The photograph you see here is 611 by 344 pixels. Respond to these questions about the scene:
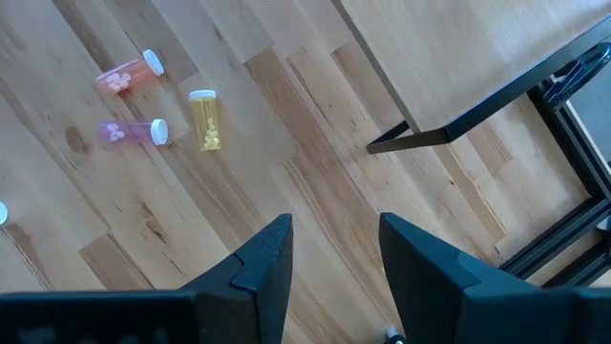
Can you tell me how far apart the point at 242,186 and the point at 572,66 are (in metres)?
0.418

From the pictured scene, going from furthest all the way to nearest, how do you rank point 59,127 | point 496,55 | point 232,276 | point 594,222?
point 594,222 > point 59,127 > point 496,55 > point 232,276

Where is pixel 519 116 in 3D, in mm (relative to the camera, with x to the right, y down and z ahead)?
(261, -70, 385)

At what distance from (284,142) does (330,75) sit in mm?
97

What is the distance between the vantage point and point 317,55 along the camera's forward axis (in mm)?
360

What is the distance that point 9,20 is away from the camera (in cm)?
32.3

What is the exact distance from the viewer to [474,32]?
22.1 centimetres

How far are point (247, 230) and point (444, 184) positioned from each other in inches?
9.63

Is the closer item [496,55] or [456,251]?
[456,251]

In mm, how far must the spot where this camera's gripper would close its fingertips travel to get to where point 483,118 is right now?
136

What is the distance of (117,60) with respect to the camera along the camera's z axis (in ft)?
1.098

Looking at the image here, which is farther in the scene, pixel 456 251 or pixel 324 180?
pixel 324 180

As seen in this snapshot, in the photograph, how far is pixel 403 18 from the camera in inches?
8.49

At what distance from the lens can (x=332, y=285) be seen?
1.205 feet

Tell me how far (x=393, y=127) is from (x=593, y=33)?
0.196 metres

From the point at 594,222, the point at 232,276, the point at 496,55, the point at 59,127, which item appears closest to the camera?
the point at 232,276

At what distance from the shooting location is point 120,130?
0.335 meters

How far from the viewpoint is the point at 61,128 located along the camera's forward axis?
12.94 inches

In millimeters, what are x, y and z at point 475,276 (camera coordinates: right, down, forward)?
(33, 21, 63)

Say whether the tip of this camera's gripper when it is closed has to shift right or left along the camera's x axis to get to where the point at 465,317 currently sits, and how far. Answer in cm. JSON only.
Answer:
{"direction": "right", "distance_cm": 1.8}

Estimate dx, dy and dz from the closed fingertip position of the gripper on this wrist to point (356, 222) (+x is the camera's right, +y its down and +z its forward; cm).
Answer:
(4.3, 4.1, 26.0)

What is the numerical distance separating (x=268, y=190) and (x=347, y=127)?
11.8cm

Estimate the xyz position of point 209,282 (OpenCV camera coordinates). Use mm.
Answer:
(-20, 22, 61)

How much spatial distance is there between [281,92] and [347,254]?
20.6 centimetres

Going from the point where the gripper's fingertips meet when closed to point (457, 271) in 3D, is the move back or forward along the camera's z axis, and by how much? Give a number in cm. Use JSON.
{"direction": "back", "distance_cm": 4.5}

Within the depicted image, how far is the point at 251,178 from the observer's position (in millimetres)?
353

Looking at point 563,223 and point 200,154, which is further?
point 563,223
